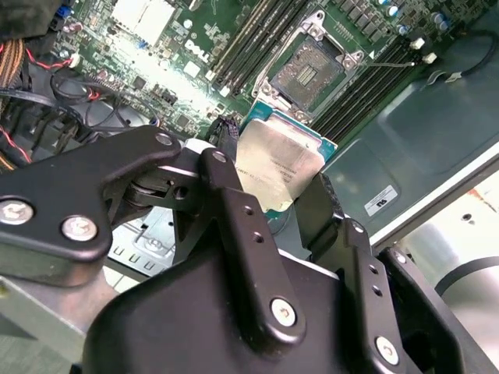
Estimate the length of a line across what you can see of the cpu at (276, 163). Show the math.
Real span ≈ 4.3 cm
Endpoints: (237, 139), (309, 183)
Span in pixels = sqrt((309 - 237)^2 + (183 - 139)^2) = 84 px
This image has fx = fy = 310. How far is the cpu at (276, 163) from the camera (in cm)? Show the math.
Depth = focal length * real span / span in pixels = 310 * 4.3 / 84 = 15.9 cm
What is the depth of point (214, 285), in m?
0.071
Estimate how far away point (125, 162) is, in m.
0.088
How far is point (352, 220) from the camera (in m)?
0.129
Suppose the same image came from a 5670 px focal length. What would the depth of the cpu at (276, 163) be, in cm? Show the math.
Depth = focal length * real span / span in pixels = 5670 * 4.3 / 84 = 290.2 cm
